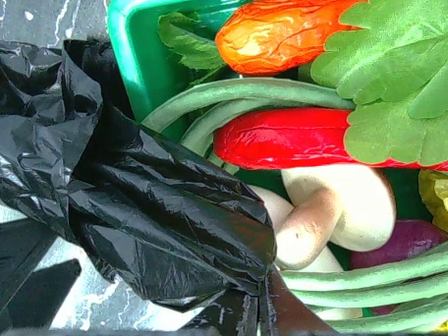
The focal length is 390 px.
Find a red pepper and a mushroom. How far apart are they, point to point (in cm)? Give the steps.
Red pepper: at (283, 139), depth ≈ 19.7 cm
Mushroom: at (344, 203), depth ≈ 22.2 cm
Difference across the image ≈ 4.8 cm
Depth difference = 22.2 - 19.7 = 2.5 cm
Total distance = √(difference across the image² + depth difference²) = √(4.8² + 2.5²) = 5.4 cm
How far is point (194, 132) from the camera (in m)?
0.206
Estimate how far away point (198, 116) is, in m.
0.215
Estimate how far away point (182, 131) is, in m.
0.218
